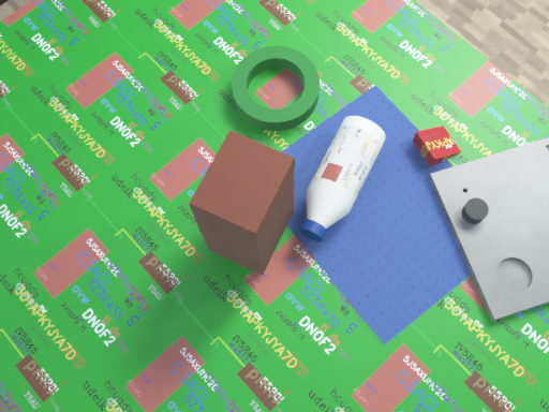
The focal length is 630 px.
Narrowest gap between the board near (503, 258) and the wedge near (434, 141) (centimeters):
1
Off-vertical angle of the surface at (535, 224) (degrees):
90
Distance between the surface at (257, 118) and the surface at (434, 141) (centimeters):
22
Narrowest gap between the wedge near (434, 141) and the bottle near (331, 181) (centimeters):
4
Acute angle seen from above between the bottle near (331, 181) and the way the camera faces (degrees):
31
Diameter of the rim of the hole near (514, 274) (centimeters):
4
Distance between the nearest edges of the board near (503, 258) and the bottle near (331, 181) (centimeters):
7
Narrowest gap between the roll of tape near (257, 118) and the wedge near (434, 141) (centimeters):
13
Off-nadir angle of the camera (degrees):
20
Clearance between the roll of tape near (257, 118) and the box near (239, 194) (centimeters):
9
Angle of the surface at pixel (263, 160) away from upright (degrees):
90
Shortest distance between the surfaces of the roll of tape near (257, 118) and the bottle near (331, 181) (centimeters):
5
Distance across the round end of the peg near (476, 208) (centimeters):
3
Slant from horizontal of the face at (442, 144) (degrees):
29
